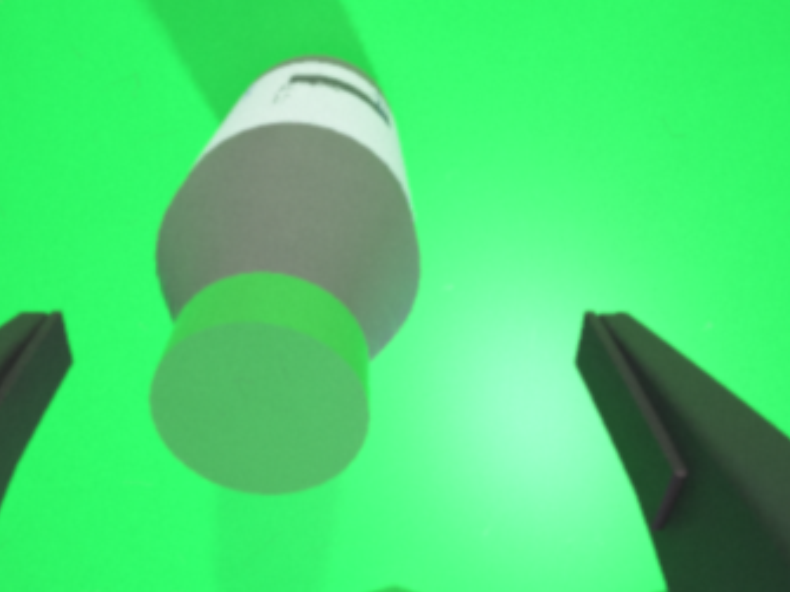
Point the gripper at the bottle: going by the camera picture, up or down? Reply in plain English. Move up in the image.
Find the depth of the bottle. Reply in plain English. It's roughly 8 cm from the lens.
